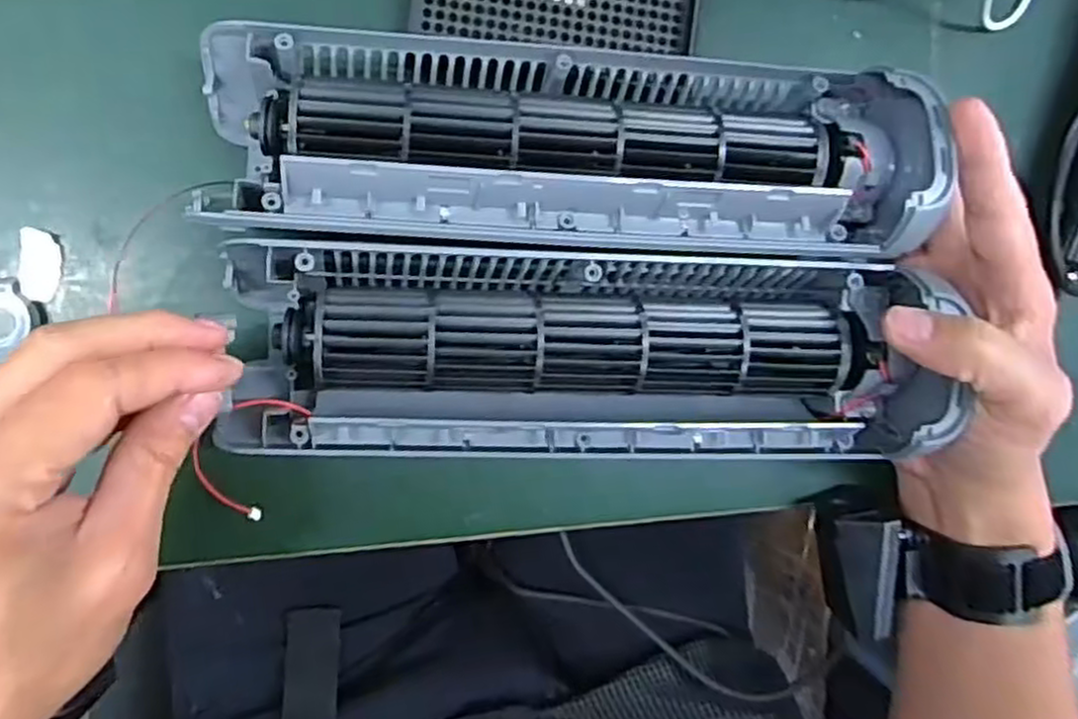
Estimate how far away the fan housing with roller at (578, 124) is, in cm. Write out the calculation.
Edge pixels: (211, 119), (956, 170)
Real size ≈ 31.6 cm
Apparent size = √((956 - 211)² + (170 - 119)²) = 747 px
Focal length ≈ 730 px
Distance = focal length · real size / apparent size = 730 · 31.6 / 747 = 30.9 cm
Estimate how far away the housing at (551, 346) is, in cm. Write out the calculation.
Edge pixels: (226, 286), (968, 309)
Real size ≈ 32.0 cm
Apparent size = √((968 - 226)² + (309 - 286)²) = 742 px
Distance = focal length · real size / apparent size = 730 · 32.0 / 742 = 31.5 cm
